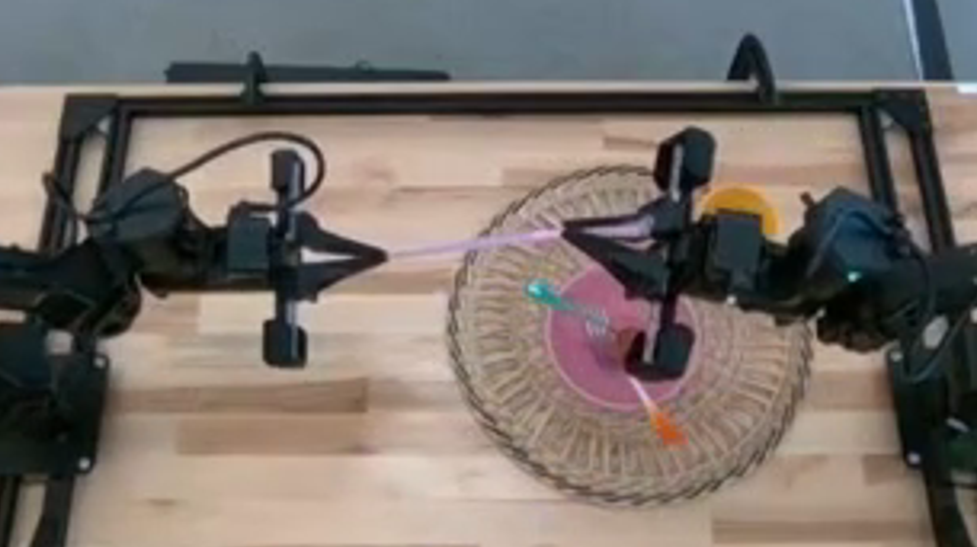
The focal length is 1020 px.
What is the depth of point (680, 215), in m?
0.77
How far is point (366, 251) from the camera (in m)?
0.84
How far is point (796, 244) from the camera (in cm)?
74.6
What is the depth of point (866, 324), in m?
0.78
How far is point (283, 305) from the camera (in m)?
0.85
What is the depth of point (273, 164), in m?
0.83
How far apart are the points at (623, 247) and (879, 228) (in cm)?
18.1
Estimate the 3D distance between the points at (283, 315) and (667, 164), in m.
0.34
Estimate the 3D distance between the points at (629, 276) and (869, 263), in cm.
17.5
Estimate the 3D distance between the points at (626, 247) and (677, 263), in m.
0.04
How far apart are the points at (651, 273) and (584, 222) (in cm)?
6.2
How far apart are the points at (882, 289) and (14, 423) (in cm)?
76.4
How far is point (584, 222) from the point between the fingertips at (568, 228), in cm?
1.3
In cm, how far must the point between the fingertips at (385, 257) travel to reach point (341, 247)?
3.8
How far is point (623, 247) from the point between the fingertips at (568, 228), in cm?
4.3
